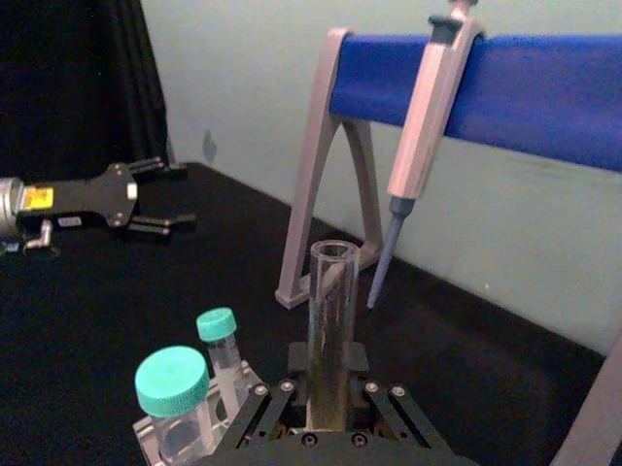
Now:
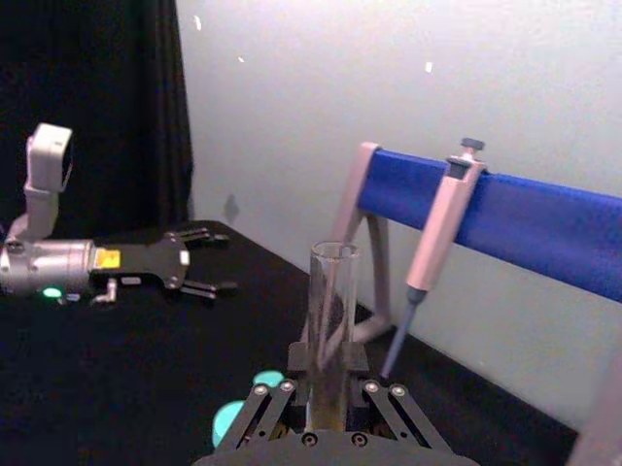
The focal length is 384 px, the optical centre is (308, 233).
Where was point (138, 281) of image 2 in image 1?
[78, 221]
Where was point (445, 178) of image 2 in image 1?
[428, 47]
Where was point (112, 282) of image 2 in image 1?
[45, 224]
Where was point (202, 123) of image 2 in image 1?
[167, 53]
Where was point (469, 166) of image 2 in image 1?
[459, 26]
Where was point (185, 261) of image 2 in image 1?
[132, 195]
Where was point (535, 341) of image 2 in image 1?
[549, 255]
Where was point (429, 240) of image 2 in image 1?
[412, 133]
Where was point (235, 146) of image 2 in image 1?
[204, 73]
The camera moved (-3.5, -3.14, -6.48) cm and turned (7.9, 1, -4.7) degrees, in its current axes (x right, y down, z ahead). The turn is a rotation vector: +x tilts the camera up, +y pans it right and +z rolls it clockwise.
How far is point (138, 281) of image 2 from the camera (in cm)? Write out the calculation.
In image 1: (78, 221)
Lens distortion: small
With the camera's turn undone = (78, 221) rotated by (-7.9, -1, 4.7) degrees = (68, 255)
Parallax in x = 68 - 138 = -70 px
Pixels from centre = 68 - 308 = -240 px
Depth = (focal length * move right - pixels from centre * move ahead) / parallax = (384 * (-3.5) - (-240) * (-6.48)) / (-70) = (-1344 - 1555.2) / (-70) = -2899.2 / (-70) = 41.4 cm
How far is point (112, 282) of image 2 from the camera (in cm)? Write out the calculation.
In image 1: (45, 224)
Lens distortion: small
With the camera's turn undone = (45, 224) rotated by (-7.9, -1, 4.7) degrees = (34, 255)
Parallax in x = 34 - 112 = -78 px
Pixels from centre = 34 - 308 = -274 px
Depth = (focal length * move right - pixels from centre * move ahead) / parallax = (384 * (-3.5) - (-274) * (-6.48)) / (-78) = (-1344 - 1775.52) / (-78) = -3119.52 / (-78) = 40.0 cm
